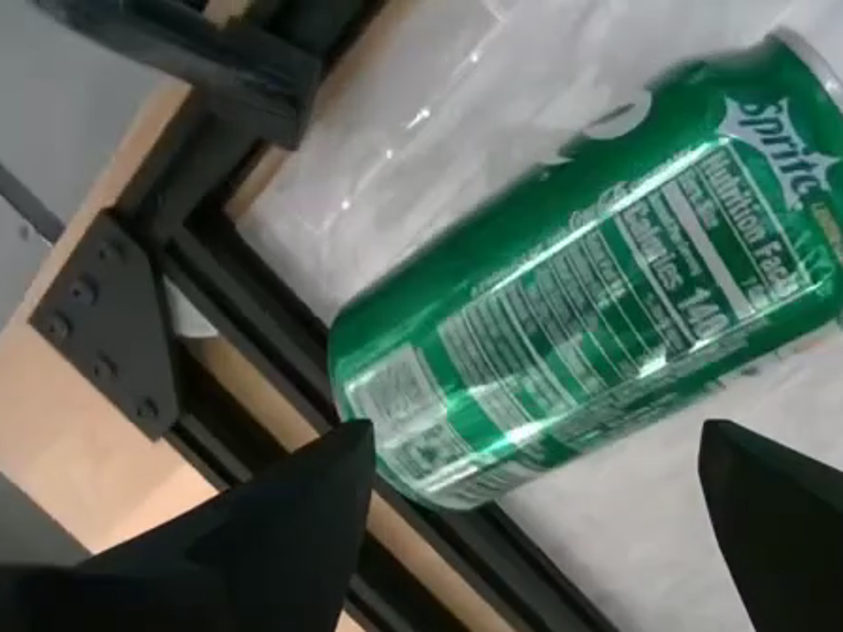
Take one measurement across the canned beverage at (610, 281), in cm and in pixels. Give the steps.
Physical size ≈ 5.8 cm
Opposite edges: (546, 167), (681, 406)
Size in the image = √((681 − 546)² + (406 − 167)²) = 274 px
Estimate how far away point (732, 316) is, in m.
0.116
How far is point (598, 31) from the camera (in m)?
0.152
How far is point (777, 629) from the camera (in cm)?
8.1
